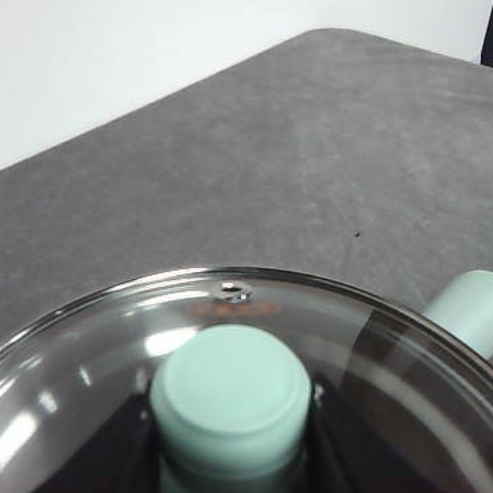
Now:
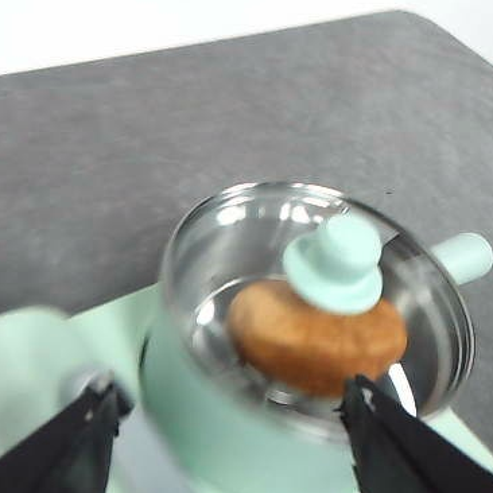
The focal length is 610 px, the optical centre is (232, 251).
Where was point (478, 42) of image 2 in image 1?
[413, 39]
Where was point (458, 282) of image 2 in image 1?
[484, 355]
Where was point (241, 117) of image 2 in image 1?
[151, 201]
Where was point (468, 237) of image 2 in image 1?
[478, 278]
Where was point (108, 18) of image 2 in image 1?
out of view
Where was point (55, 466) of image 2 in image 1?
on the gripper
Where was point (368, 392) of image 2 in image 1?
on the gripper
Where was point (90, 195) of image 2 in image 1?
out of view
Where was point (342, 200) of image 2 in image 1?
[253, 290]
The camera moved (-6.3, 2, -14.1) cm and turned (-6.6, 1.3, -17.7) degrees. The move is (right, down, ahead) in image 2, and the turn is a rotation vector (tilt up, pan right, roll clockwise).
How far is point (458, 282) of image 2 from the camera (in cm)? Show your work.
Same point in image 1: (484, 355)
Lens distortion: small
Corrected for the turn = (484, 355) rotated by (6.6, -1.3, 17.7) degrees = (432, 352)
Shift in y = 352 - 282 = 70 px
Pixels from centre = 352 - 251 = 101 px
Depth = (focal length * move down - pixels from centre * move ahead) / shift = (610 * 2 - 101 * (-14.1)) / 70 = (1220 - (-1424.1)) / 70 = 2644.1 / 70 = 37.8 cm
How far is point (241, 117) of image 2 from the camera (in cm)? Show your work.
Same point in image 1: (151, 201)
Lens distortion: small
Corrected for the turn = (151, 201) rotated by (6.6, -1.3, 17.7) degrees = (166, 105)
Shift in x = 166 - 241 = -75 px
Pixels from centre = 166 - 232 = -66 px
Depth = (focal length * move right - pixels from centre * move ahead) / shift = (610 * (-6.3) - (-66) * (-14.1)) / (-75) = (-3843 - 930.6) / (-75) = -4773.6 / (-75) = 63.6 cm
